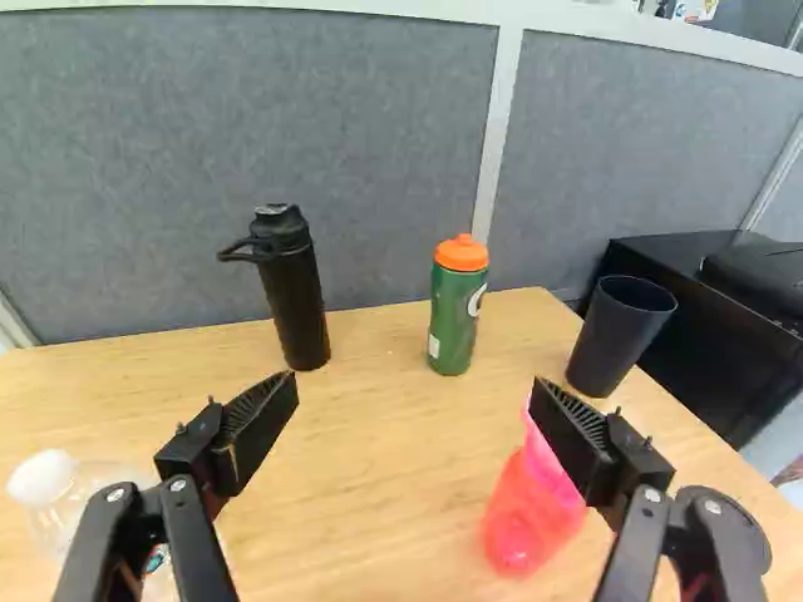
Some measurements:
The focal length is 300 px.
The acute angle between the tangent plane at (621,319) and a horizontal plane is 82°.
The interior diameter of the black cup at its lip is 8.5 cm.
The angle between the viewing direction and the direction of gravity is 57°.
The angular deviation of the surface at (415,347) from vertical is 90°.
